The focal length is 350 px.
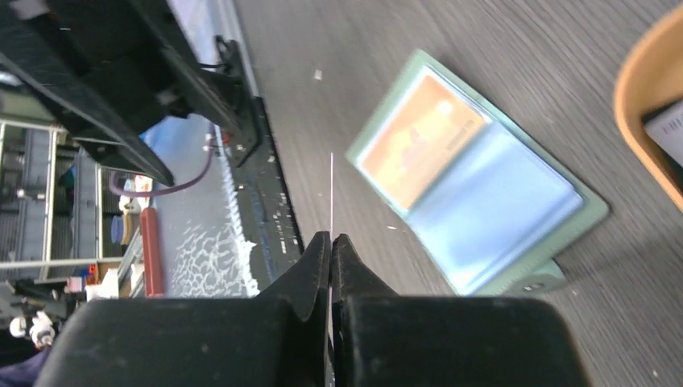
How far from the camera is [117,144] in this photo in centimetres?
20.6

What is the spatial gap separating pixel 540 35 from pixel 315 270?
0.208m

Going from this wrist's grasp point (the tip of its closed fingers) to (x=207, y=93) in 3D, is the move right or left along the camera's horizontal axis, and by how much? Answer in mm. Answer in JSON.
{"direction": "left", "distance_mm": 79}

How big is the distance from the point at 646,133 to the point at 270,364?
0.204m

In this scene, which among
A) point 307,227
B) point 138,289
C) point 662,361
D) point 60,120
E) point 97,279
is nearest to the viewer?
point 662,361

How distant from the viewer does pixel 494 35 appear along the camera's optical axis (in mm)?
231

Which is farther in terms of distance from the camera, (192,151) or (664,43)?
(192,151)

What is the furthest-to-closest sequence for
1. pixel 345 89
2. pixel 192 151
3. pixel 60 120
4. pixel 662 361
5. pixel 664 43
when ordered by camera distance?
pixel 192 151, pixel 345 89, pixel 60 120, pixel 662 361, pixel 664 43

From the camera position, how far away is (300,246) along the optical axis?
0.380 metres

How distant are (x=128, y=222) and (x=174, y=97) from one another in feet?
12.131

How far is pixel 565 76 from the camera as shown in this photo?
0.650ft

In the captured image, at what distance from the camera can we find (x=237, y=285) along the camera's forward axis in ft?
1.552

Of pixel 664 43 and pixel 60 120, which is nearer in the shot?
pixel 664 43

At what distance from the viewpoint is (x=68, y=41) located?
19.4 cm

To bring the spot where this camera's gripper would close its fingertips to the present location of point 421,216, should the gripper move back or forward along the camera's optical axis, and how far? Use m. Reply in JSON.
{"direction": "forward", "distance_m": 0.106}

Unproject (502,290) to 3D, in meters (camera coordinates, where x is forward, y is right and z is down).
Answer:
(0.214, 0.102, 0.057)

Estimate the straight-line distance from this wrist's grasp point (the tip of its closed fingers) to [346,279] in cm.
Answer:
5.8

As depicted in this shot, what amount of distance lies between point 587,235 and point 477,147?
80mm

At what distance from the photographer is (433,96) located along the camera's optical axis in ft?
0.791

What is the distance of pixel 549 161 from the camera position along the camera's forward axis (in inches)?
7.86

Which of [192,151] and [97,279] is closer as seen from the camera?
[192,151]

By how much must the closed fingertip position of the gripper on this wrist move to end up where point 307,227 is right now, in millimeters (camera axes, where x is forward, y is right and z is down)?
(222, -29, 14)

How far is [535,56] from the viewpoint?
0.691 feet

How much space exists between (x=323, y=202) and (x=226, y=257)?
8.75 inches

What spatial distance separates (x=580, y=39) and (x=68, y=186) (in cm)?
464.8

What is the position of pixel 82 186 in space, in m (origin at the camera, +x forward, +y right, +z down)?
(3.724, -2.751, -0.122)

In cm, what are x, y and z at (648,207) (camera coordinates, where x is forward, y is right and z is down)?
(16.8, 15.2, 0.5)
